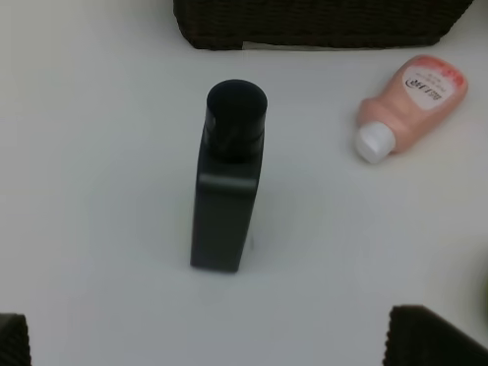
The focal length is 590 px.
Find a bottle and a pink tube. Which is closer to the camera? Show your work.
Bottle: pixel (228, 190), depth ≈ 31.8 cm
Pink tube: pixel (408, 105), depth ≈ 46.2 cm
Depths: 31.8 < 46.2
Closer to the camera: bottle
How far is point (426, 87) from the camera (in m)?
0.474
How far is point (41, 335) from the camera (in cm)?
37.1
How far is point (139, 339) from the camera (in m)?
0.373
